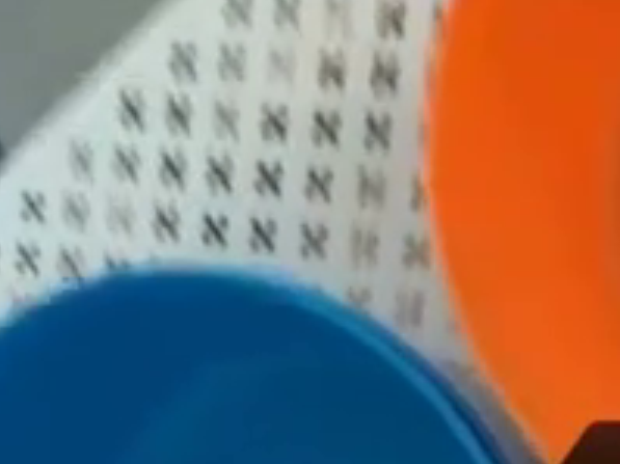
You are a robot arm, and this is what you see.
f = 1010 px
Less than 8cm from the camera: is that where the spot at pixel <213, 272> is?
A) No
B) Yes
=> A
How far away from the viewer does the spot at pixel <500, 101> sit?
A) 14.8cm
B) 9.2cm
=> A
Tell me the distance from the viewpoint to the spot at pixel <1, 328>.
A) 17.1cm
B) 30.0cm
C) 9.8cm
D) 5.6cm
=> A
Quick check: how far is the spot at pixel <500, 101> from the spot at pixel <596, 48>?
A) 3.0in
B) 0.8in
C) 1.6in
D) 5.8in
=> B
